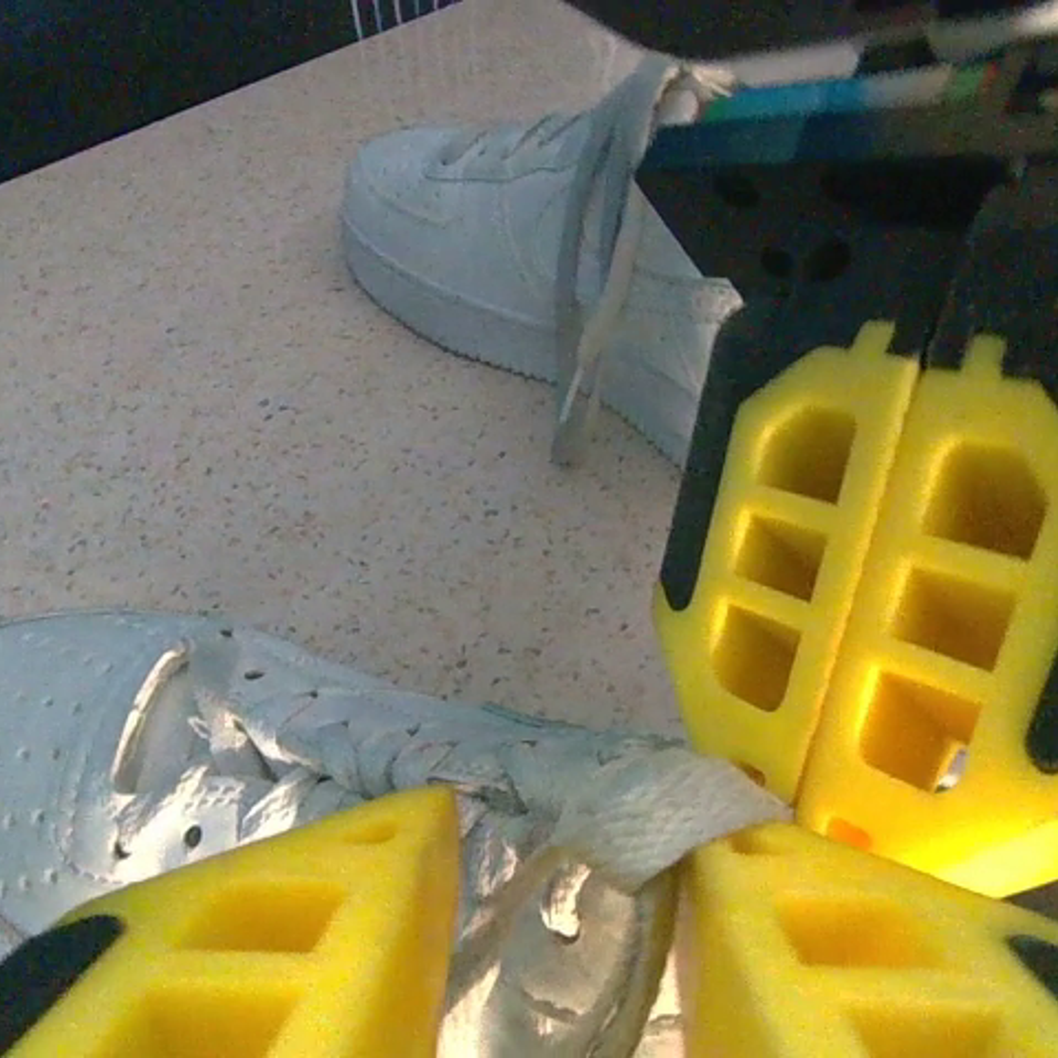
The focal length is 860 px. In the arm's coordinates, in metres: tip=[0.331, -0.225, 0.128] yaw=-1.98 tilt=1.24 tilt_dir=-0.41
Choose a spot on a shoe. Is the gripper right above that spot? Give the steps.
Shoe: at (510, 241)
Spot straight below the gripper: (562, 842)
Offset right in the image ≈ -0.020 m
Offset up in the image ≈ 0.231 m
Image right, in the arm's axes = (cos(yaw), sin(yaw)) = (cos(-1.98), sin(-1.98)) = (-0.398, -0.917)
Image up, in the arm's axes = (-sin(yaw), cos(yaw)) = (0.917, -0.398)
Move = offset right × image right + offset up × image up = -0.020 × (-0.398, -0.917) + 0.231 × (0.917, -0.398) = (0.220, -0.074) m
New position = tip + move = (0.331, -0.225) + (0.220, -0.074) = (0.551, -0.299) m
Length of the move = √(0.220² + (-0.074)²) = 0.232 m
Lined up (within 0.02 m)? 0.232 ≥ 0.02, so no
